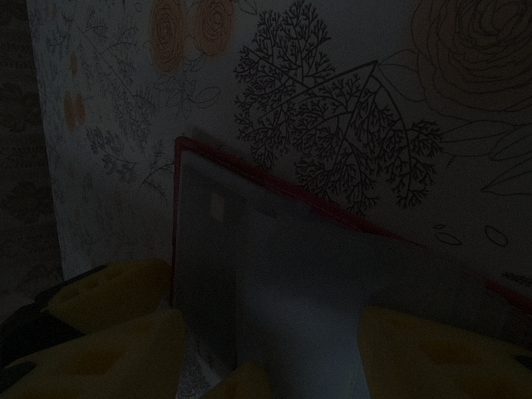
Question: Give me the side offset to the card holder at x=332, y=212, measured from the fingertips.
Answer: 1.9 centimetres right.

